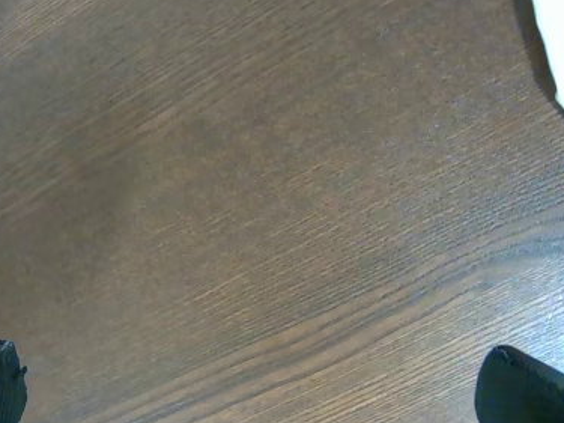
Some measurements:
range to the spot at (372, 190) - 0.286 m
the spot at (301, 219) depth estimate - 0.290 m
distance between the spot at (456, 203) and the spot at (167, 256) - 0.172 m
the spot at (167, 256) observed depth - 0.299 m
